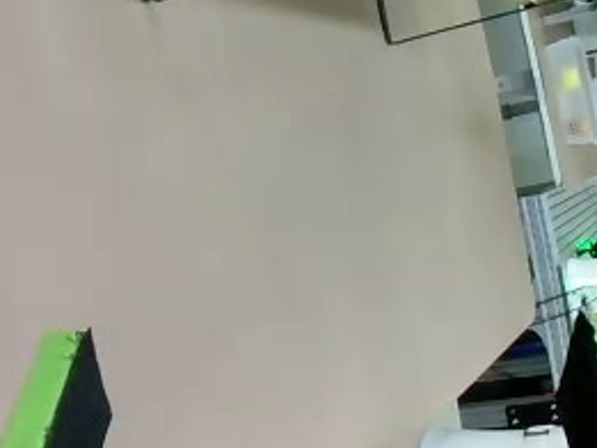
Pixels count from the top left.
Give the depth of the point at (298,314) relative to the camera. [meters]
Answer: 0.602 meters
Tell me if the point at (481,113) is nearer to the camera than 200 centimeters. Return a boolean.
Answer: True
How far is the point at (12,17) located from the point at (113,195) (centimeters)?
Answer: 11.2 centimeters
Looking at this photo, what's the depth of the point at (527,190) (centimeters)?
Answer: 202.5 centimeters
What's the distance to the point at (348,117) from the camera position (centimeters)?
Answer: 73.0 centimeters
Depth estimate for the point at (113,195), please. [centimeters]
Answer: 44.7 centimeters
